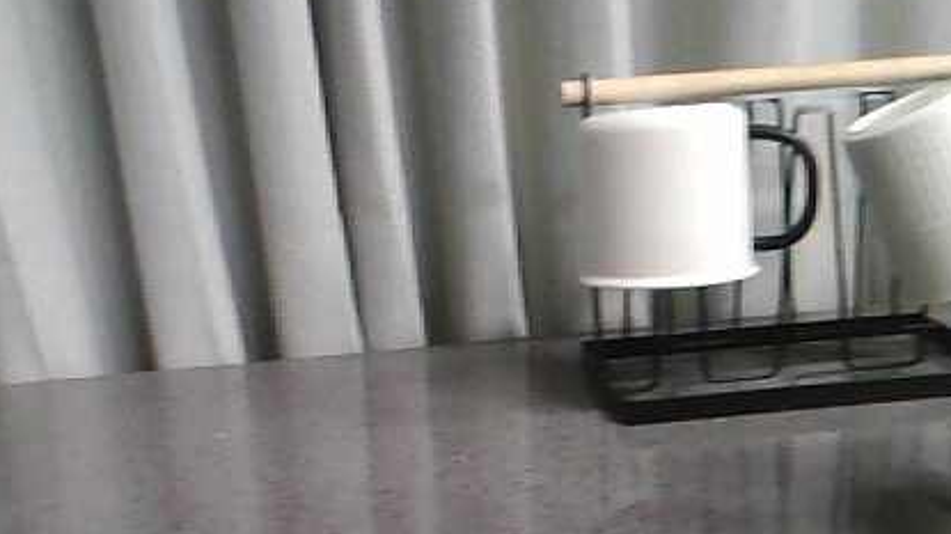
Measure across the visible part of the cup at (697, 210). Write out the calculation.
True size ≈ 8.8 cm
Edge pixels: (697, 104), (697, 285)
Size in pixels = 285 - 104 = 181 px
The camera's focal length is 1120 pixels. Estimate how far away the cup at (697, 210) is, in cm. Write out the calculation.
Depth = focal length × true size / size in pixels = 1120 × 8.8 / 181 = 54.5 cm
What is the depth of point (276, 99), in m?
0.72
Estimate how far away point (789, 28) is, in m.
0.74
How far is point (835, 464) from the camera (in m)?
0.54
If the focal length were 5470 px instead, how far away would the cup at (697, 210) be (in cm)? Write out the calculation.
Depth = focal length × true size / size in pixels = 5470 × 8.8 / 181 = 265.9 cm
